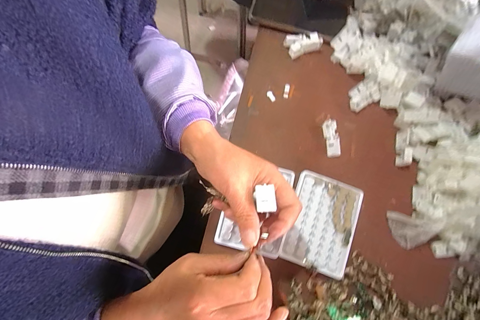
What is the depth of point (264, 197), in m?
0.232
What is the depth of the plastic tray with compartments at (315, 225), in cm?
33.3
